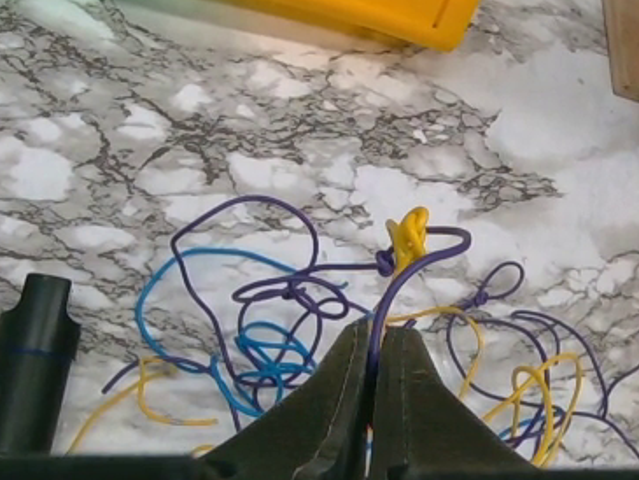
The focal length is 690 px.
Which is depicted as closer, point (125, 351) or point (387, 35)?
point (125, 351)

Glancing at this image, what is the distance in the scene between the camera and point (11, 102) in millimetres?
274

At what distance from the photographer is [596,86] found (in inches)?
15.97

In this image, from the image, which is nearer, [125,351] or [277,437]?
[277,437]

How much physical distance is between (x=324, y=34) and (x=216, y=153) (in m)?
0.088

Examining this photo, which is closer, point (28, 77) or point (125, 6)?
point (28, 77)

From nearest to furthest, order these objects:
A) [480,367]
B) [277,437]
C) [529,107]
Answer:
1. [277,437]
2. [480,367]
3. [529,107]

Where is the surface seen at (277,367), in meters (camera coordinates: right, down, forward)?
(-0.016, 0.052, 0.281)

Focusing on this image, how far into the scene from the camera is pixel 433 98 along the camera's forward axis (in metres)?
0.353

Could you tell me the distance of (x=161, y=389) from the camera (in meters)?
0.263

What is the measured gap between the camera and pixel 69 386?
0.828ft

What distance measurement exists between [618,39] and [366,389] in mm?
383

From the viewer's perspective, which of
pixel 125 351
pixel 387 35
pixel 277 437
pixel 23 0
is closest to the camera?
pixel 277 437

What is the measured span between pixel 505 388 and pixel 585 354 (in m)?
0.057

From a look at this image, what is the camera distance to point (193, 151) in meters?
0.295

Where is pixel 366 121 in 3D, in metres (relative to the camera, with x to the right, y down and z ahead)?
(0.023, -0.057, 0.333)

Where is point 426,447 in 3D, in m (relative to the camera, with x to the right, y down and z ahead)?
(0.013, 0.025, 0.080)

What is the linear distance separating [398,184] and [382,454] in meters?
0.257

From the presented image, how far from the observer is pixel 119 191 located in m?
0.279

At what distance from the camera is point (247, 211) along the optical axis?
29.7 centimetres

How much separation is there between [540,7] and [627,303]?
0.609ft

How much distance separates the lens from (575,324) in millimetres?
346

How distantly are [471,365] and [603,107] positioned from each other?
194 mm
